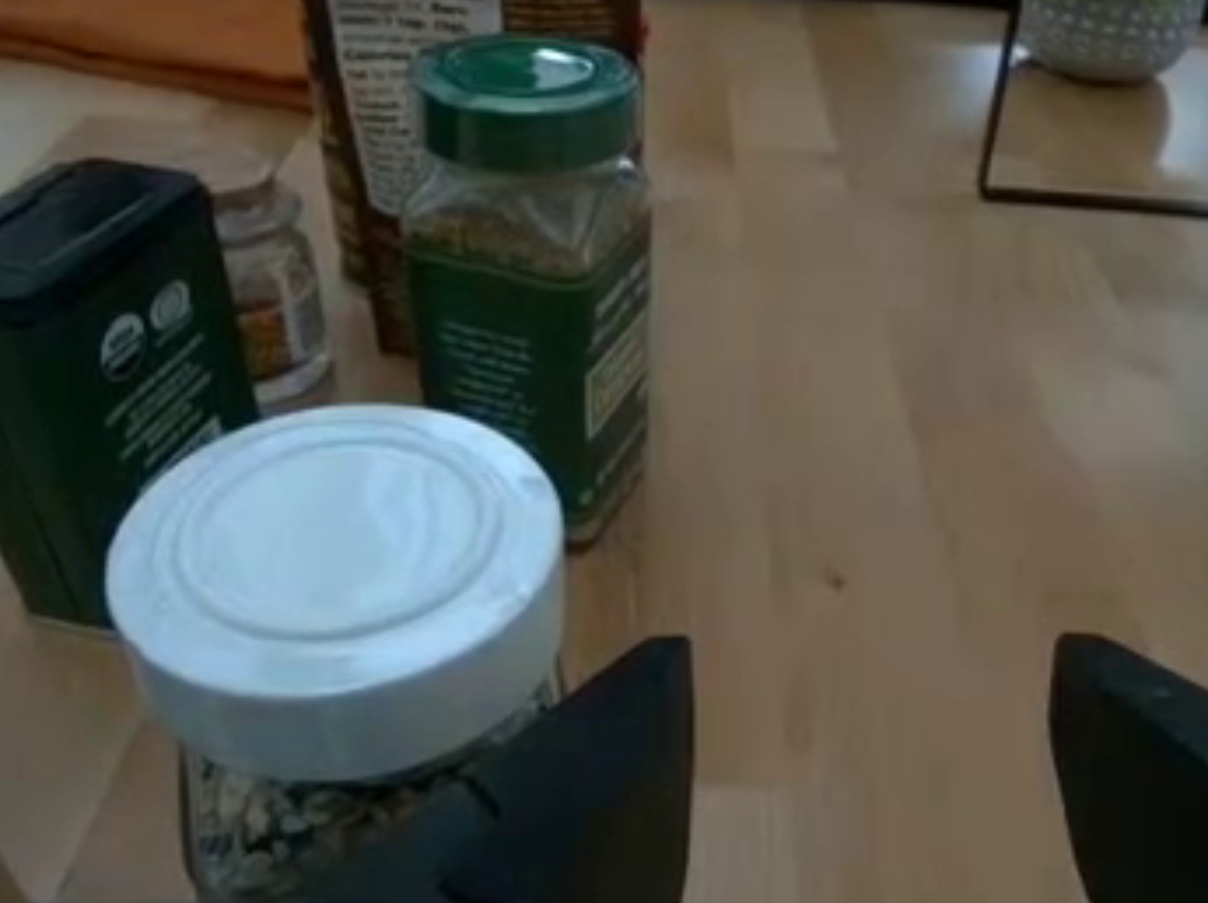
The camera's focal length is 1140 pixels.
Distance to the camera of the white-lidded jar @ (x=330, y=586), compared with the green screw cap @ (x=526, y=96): closer.
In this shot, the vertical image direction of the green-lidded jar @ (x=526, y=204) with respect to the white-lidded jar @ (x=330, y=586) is up.
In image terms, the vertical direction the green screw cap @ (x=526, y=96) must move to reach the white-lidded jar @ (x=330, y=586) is down.
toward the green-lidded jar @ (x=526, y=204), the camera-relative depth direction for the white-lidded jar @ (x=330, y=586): farther
